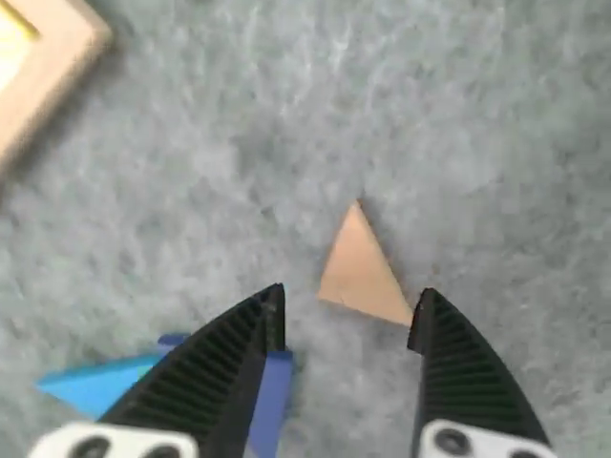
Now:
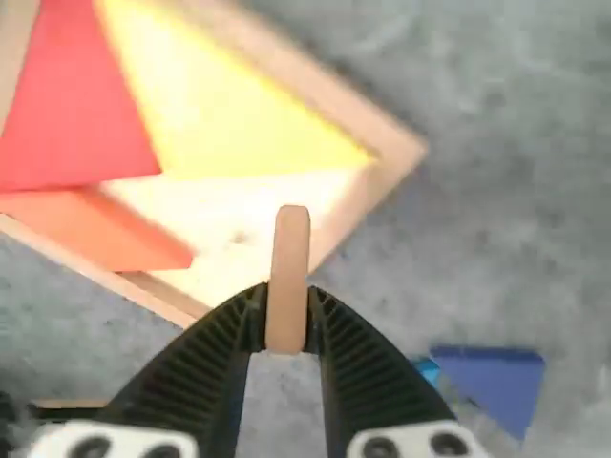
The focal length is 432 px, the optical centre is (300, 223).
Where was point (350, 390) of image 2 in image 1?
on the gripper
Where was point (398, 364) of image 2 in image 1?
on the gripper
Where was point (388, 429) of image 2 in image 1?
on the gripper
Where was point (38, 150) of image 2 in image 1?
out of view
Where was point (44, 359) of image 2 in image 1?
out of view
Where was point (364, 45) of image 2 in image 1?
out of view
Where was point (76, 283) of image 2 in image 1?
out of view
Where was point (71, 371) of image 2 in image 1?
out of view
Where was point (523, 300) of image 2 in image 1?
[256, 276]
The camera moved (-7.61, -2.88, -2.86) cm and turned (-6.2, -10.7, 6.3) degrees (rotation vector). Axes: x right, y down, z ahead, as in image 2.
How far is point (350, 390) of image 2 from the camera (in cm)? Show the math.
In image 1: it moves with the camera, so can't triangulate
Depth by eye ≈ 8.8 cm
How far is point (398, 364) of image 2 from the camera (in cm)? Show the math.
In image 1: it moves with the camera, so can't triangulate
Depth by eye ≈ 9.5 cm
